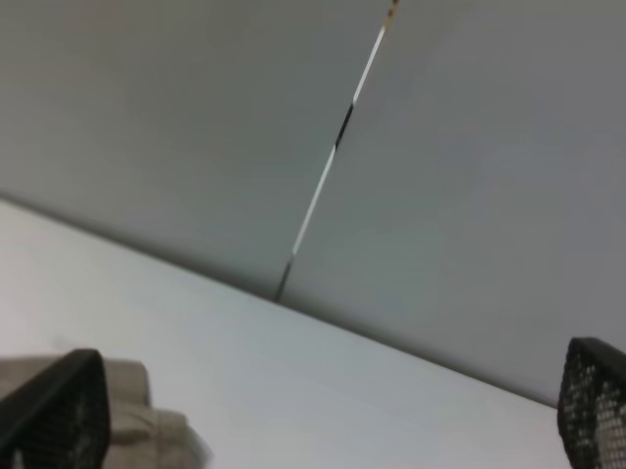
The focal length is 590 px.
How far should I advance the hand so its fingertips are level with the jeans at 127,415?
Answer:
Approximately 0.259 m
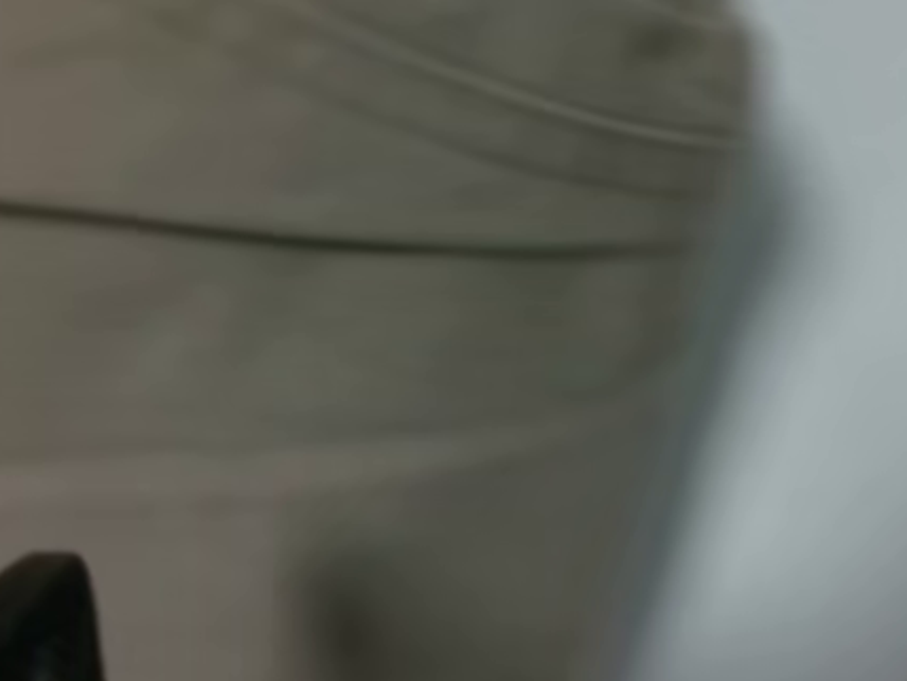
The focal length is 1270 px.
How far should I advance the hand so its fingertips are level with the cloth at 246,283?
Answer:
Approximately 0.122 m
